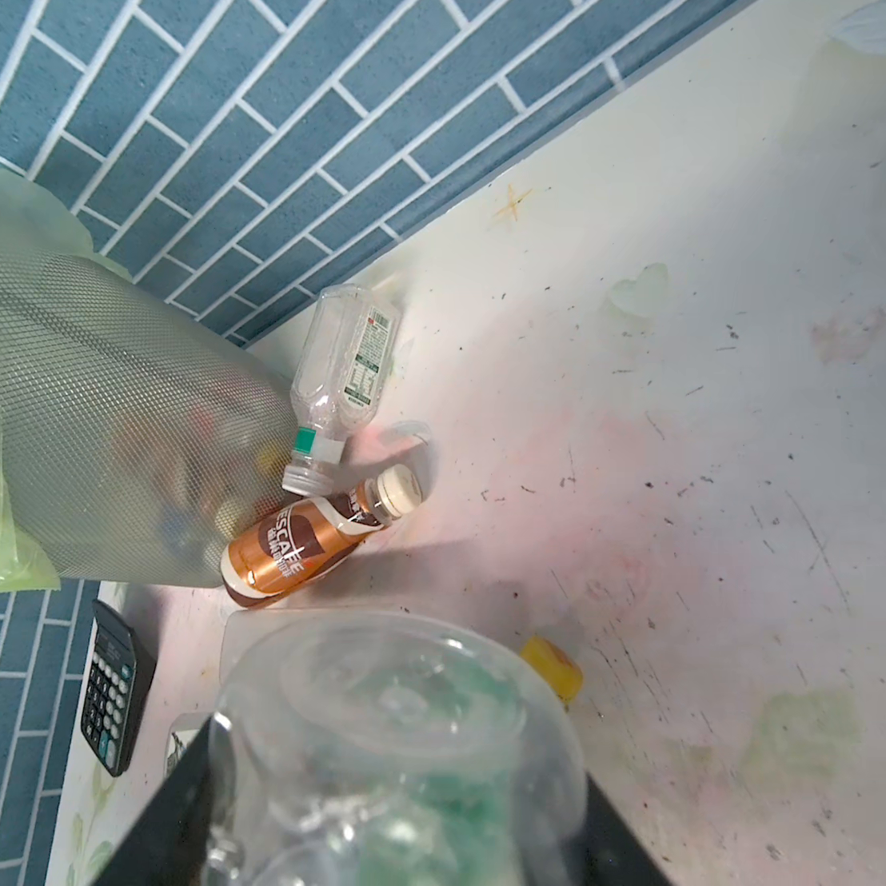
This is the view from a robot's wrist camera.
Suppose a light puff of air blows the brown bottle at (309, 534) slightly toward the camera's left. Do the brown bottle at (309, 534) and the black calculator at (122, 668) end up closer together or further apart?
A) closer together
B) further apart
A) closer together
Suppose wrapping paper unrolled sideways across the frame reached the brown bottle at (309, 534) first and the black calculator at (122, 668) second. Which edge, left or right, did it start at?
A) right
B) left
A) right
